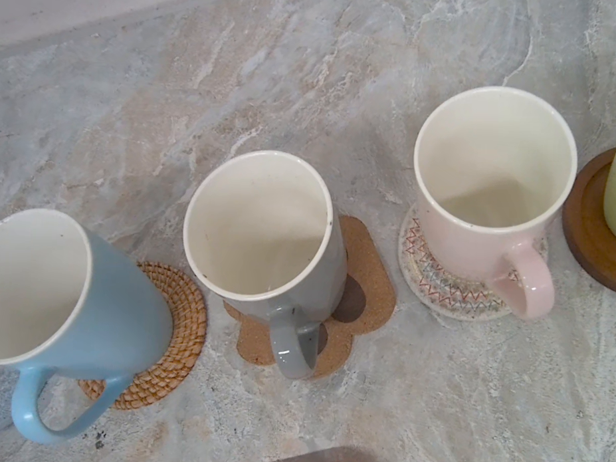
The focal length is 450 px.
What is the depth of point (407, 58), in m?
0.39
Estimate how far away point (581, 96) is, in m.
0.36
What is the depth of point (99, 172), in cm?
40.1
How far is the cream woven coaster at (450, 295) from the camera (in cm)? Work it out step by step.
True span ≈ 8.5 cm
Opposite edges: (399, 232), (480, 320)
Span in the image = √((480 − 399)² + (320 − 232)²) = 120 px
Depth = focal length × true span / span in the image = 450 × 8.5 / 120 = 31.9 cm
